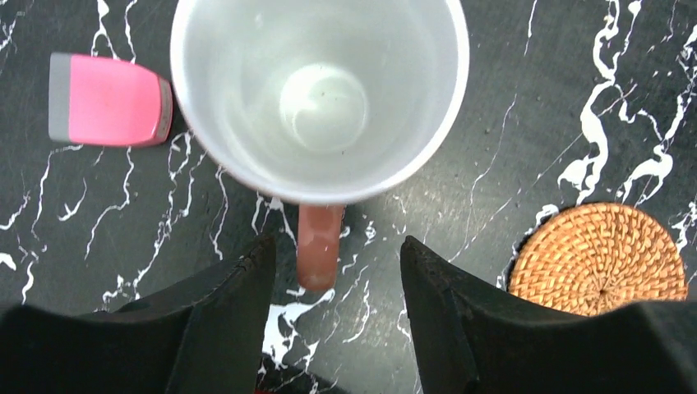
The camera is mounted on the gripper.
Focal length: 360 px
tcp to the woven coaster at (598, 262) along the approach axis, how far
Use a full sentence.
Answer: The gripper's remaining advance to be level with the woven coaster at (598, 262) is 0.02 meters.
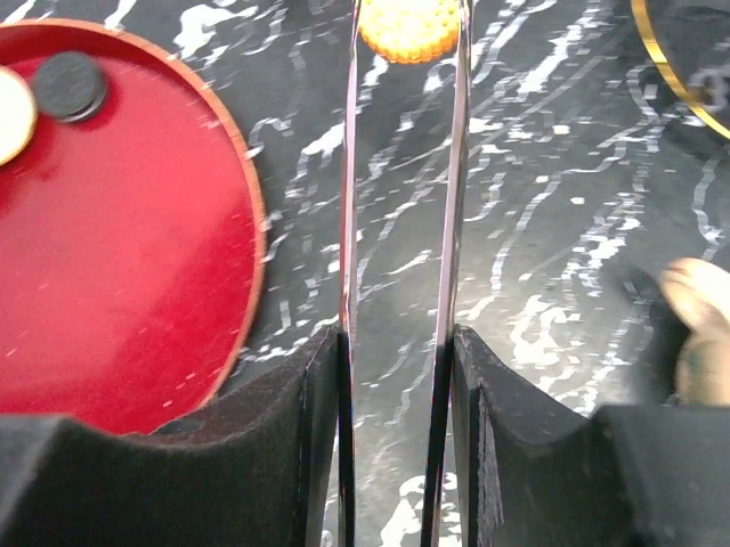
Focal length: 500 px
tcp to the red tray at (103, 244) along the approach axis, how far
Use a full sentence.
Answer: The gripper's remaining advance to be level with the red tray at (103, 244) is 0.15 meters.
